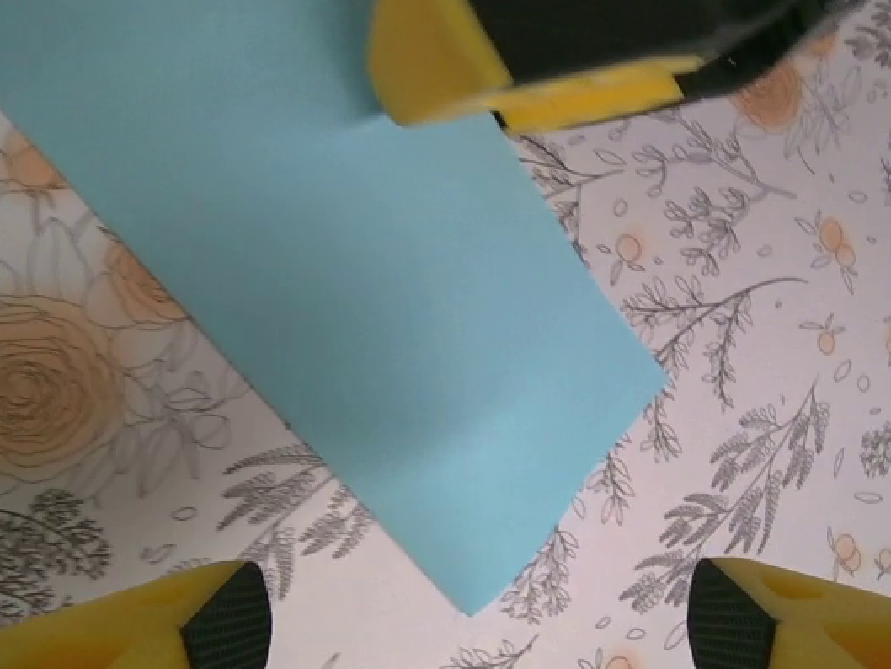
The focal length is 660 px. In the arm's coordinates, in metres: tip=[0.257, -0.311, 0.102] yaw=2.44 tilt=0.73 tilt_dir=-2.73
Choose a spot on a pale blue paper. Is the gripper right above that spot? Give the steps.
Pale blue paper: at (383, 272)
Spot straight below the gripper: (358, 538)
Offset right in the image ≈ 0.005 m
Offset up in the image ≈ 0.071 m
Image right, in the arm's axes = (cos(yaw), sin(yaw)) = (cos(2.44), sin(2.44)) = (-0.764, 0.645)
Image up, in the arm's axes = (-sin(yaw), cos(yaw)) = (-0.645, -0.764)
Move = offset right · image right + offset up · image up = 0.005 · (-0.764, 0.645) + 0.071 · (-0.645, -0.764) = (-0.050, -0.051) m
Target = tip + move = (0.257, -0.311) + (-0.050, -0.051) = (0.207, -0.362) m
Length of the move = √((-0.050)² + (-0.051)²) = 0.071 m
Lined up (within 0.02 m)? 0.071 ≥ 0.02, so no
